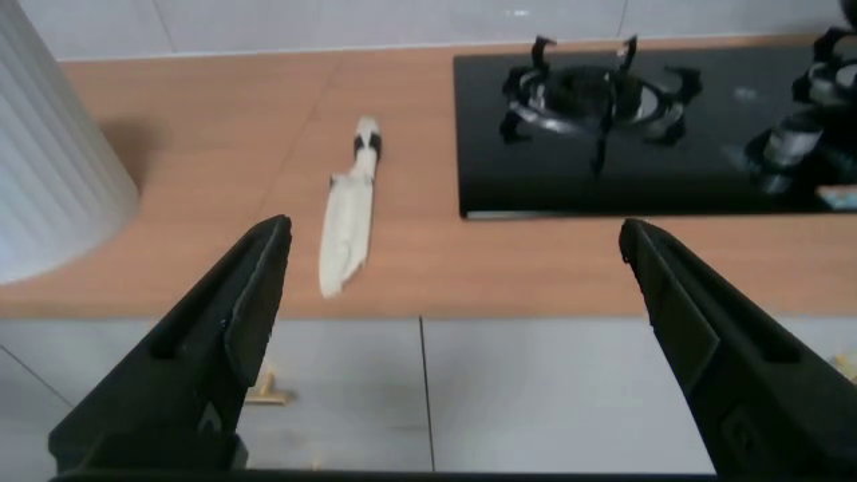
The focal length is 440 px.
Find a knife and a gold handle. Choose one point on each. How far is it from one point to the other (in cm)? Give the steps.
Knife: pixel (352, 186), depth: about 42.7 cm
Gold handle: pixel (269, 396), depth: about 43.5 cm
Difference across the image: about 22.5 cm
Depth difference = 43.5 - 42.7 = 0.8 cm
Straight-line distance = sqrt(difference across the image^2 + depth difference^2) = sqrt(22.5^2 + 0.8^2) = 22.5 cm
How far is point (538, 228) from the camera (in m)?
0.39
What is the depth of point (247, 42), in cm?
78.5
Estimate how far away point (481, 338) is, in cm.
39.7
